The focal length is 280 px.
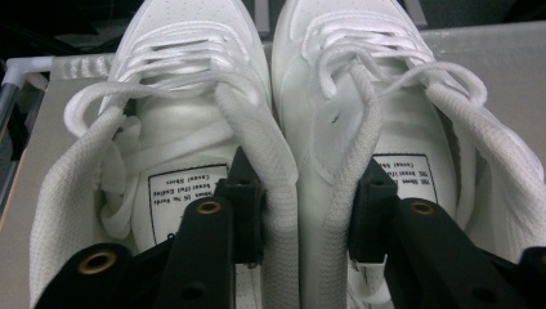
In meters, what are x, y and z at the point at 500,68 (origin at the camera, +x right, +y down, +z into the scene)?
(0.176, -0.067, 0.215)

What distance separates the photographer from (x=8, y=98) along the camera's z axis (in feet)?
0.698

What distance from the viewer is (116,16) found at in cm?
126.4

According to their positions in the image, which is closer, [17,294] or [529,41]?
[17,294]

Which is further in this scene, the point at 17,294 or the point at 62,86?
the point at 62,86

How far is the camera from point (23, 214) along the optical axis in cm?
18.2

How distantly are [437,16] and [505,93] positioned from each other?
1.407 metres

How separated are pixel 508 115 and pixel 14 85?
1.230 feet

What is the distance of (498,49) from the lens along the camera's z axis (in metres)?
0.221

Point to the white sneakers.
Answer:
(283,116)

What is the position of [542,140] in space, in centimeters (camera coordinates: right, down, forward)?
(18.8, -1.0, 19.3)

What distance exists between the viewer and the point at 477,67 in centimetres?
21.6

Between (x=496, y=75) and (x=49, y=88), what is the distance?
0.348 metres

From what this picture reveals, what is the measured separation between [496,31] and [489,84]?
0.164ft

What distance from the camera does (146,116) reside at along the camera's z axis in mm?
139

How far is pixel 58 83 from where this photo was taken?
0.220m

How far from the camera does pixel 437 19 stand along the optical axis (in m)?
1.309
